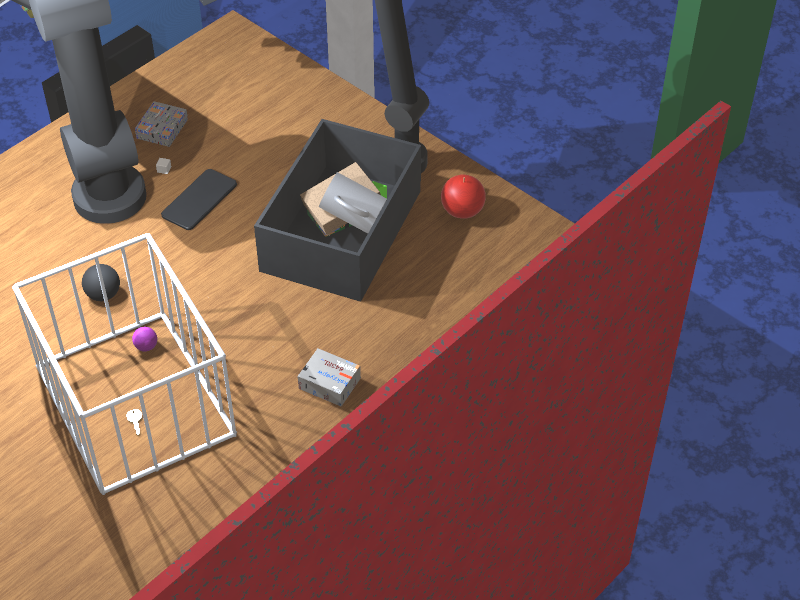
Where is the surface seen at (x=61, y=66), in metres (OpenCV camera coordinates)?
(-0.578, -0.399, 2.510)

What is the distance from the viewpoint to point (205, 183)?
2.807 metres

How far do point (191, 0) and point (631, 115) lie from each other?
134.6 cm

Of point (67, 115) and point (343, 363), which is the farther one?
point (67, 115)

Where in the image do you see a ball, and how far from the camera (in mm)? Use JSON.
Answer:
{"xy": [94, 282], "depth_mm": 2573}

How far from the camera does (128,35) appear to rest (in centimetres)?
404.1

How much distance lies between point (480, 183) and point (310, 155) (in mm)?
321

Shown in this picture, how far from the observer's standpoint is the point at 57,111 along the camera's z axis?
3.953 m

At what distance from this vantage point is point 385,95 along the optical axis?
4.410 meters

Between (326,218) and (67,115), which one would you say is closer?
(326,218)

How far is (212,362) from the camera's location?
226.1 centimetres

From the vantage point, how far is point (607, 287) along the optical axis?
2322mm

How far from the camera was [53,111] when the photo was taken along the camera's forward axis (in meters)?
3.972

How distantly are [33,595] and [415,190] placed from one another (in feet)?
3.373

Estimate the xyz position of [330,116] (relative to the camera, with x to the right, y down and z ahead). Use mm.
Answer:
(-139, -368, 2944)

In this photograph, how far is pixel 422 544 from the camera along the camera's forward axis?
2307 millimetres

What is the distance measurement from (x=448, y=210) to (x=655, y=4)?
224.0 centimetres

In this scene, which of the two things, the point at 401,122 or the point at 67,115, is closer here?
the point at 401,122
